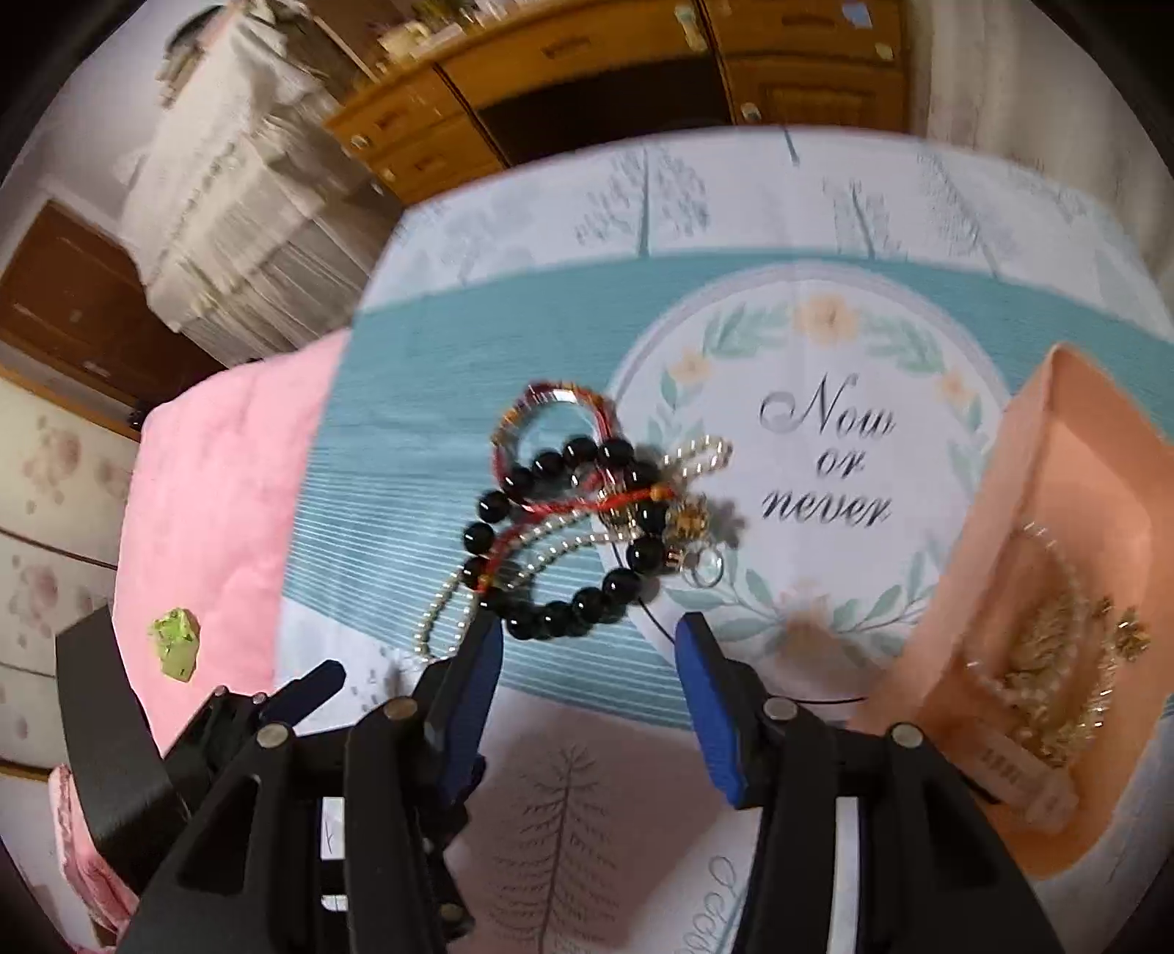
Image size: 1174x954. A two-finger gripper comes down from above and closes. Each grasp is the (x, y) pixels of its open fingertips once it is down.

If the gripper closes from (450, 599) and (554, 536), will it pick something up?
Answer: Yes

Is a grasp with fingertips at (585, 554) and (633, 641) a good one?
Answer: Yes

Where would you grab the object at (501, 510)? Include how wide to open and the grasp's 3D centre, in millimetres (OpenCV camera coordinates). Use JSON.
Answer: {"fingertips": [[553, 430], [579, 551]], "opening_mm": 59, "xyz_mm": [-11, -8, 197]}

